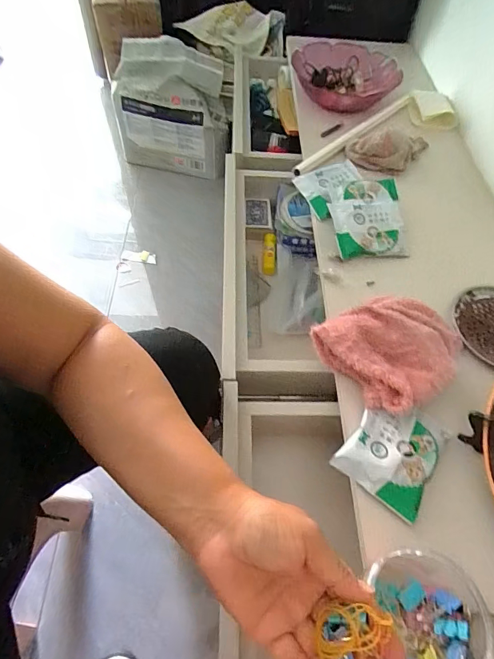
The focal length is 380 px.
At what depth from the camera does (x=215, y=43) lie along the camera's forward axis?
124.6 cm

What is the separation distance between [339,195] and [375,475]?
431mm

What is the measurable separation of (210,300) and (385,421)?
2.323 ft

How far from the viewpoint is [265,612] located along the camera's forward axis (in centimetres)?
25.7

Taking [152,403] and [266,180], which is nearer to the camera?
[152,403]

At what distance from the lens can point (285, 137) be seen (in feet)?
2.94

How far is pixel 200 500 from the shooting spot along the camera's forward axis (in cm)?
27.1

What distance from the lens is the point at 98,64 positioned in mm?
1472

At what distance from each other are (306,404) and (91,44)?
1618mm

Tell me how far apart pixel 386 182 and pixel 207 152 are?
0.83m

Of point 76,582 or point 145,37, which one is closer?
point 76,582

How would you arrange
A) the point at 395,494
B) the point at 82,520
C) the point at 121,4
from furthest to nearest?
the point at 121,4
the point at 82,520
the point at 395,494

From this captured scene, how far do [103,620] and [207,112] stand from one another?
1.32 metres

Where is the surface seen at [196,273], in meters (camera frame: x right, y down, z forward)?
(-0.147, -0.163, 1.115)

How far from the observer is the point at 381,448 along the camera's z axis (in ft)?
1.37

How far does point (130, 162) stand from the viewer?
1382mm

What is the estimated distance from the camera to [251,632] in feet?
0.82

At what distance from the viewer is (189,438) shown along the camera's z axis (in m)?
0.30

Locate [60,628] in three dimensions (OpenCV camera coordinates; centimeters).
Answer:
(-32.8, 52.5, 66.9)

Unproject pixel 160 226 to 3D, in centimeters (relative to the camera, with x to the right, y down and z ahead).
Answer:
(-28.8, -34.4, 126.7)

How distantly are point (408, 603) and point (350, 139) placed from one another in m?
0.72

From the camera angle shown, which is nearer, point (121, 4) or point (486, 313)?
point (486, 313)

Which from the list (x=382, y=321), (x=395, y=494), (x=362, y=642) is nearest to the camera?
(x=362, y=642)
